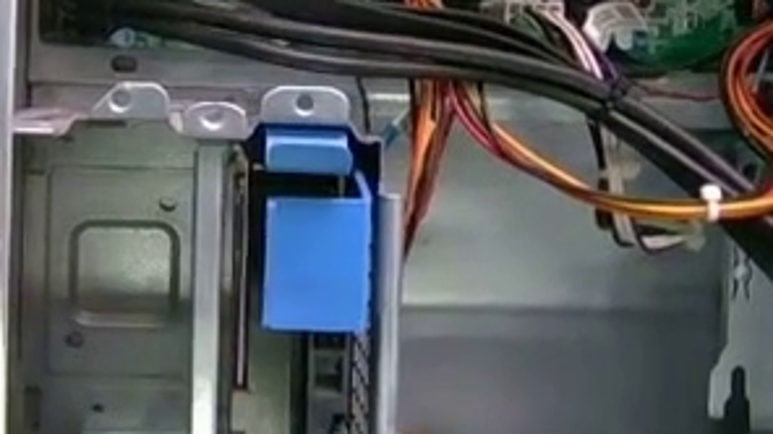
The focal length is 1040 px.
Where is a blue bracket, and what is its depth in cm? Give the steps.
Location: (319, 239)
Opposite edges: (317, 330), (320, 129)
Size in pixels = √((320 - 317)² + (330 - 129)²) = 201 px
Physical size ≈ 3.9 cm
Depth = focal length · physical size / size in pixels = 1040 · 3.9 / 201 = 20.2 cm
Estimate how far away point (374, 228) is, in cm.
21.4
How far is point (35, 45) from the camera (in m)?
0.345
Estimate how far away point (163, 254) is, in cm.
35.5
